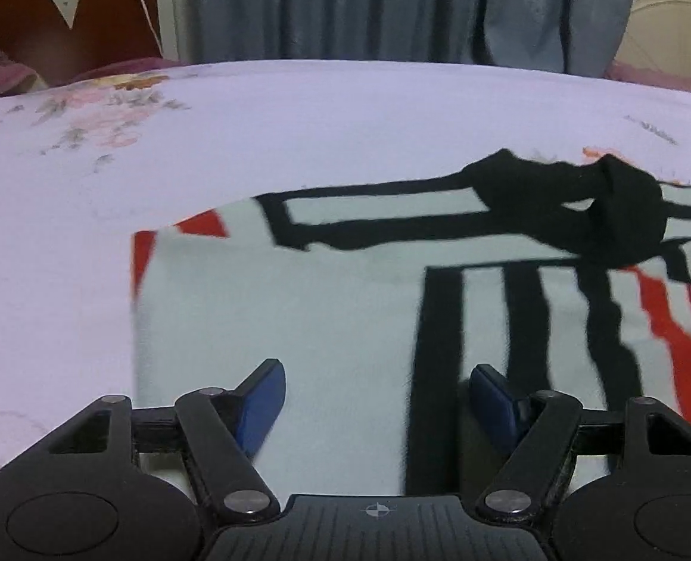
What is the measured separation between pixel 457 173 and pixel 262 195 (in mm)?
120

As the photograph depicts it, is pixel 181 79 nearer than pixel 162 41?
Yes

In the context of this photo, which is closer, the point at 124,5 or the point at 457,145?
the point at 457,145

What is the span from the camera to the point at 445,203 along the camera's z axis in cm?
24.2

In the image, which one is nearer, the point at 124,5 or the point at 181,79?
the point at 181,79

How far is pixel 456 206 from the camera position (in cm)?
24.0

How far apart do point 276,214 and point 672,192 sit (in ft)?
0.950

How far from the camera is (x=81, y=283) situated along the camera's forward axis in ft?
0.637

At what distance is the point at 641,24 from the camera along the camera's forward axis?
1.247 m

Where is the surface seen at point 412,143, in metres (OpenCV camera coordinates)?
(0.046, -0.096, 0.297)

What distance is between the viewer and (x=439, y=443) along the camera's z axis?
0.446 ft

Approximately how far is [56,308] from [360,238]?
15.6 centimetres

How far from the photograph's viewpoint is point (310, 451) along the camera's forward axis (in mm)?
137

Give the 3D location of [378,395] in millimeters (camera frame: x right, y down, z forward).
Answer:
(11, 40, 151)

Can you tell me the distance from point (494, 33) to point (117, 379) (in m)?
1.526

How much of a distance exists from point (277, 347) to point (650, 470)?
0.133 m

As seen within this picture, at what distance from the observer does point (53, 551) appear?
43 mm

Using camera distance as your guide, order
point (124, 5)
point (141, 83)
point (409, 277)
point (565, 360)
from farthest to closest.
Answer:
1. point (124, 5)
2. point (141, 83)
3. point (409, 277)
4. point (565, 360)

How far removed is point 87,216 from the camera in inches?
9.11

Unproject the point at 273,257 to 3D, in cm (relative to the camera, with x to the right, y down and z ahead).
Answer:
(-3.2, -1.0, 19.6)

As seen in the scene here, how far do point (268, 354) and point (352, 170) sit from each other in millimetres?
147

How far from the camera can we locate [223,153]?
28.2 cm

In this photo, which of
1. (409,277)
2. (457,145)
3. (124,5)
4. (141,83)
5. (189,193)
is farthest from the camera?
(124,5)
